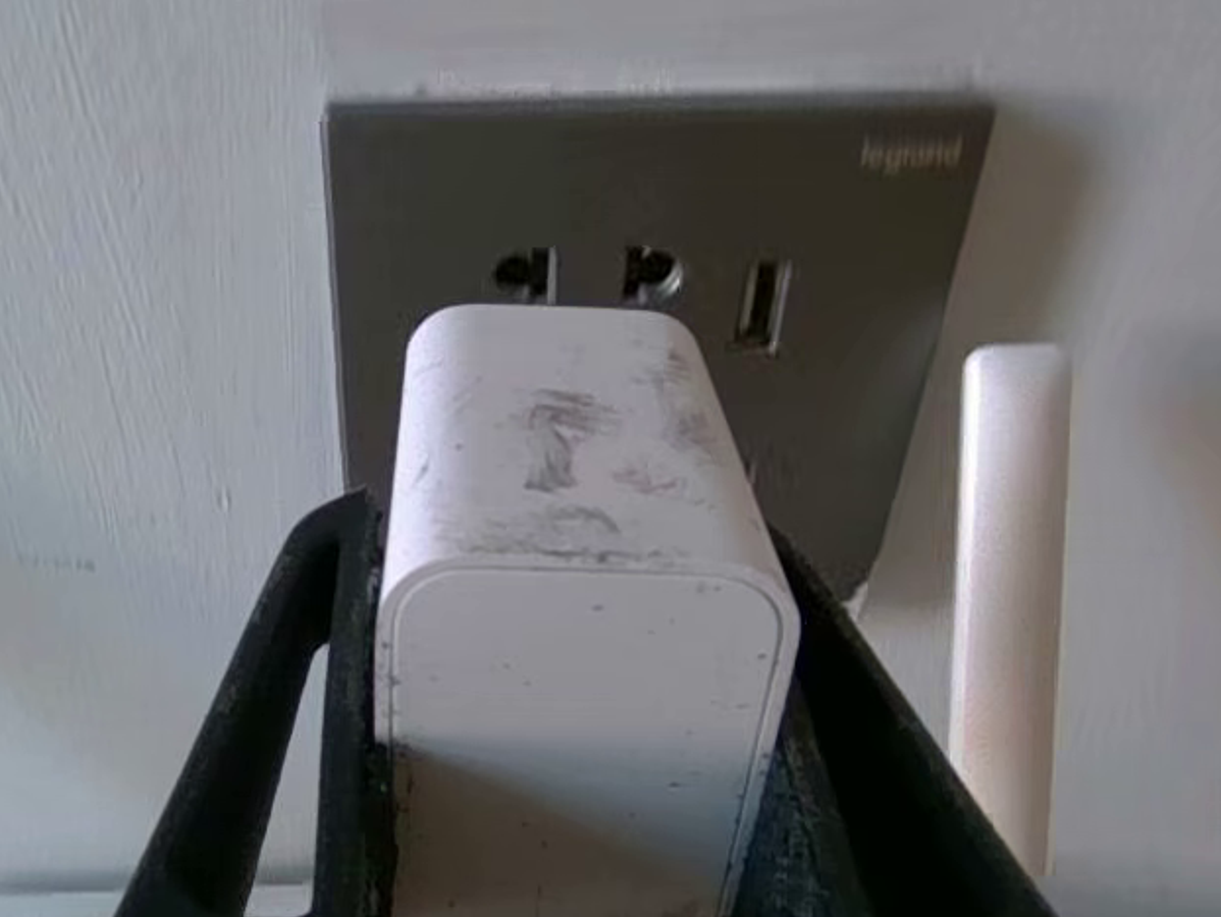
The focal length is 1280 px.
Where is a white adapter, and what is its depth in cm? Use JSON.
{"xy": [589, 619], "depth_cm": 9.2}
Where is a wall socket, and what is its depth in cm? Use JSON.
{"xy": [754, 216], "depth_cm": 17.8}
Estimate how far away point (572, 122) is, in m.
0.17
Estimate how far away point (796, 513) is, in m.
0.21
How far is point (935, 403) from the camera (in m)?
0.21
